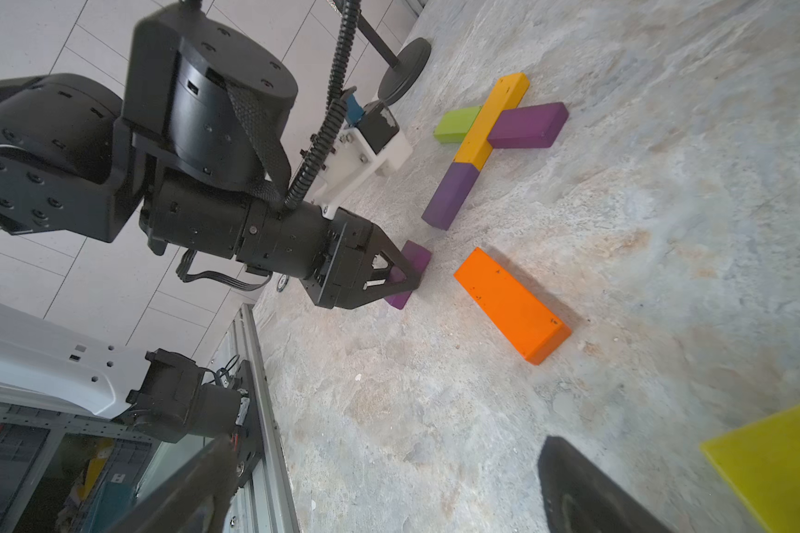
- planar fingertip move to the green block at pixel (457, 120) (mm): right: 76, up: 73
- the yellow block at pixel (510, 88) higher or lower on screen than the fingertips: higher
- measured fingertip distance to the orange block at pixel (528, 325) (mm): 128
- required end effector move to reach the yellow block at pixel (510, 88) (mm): right: 115, up: 100, forward: 276
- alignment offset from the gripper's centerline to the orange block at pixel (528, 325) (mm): right: 85, down: 24
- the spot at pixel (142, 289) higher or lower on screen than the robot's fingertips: higher
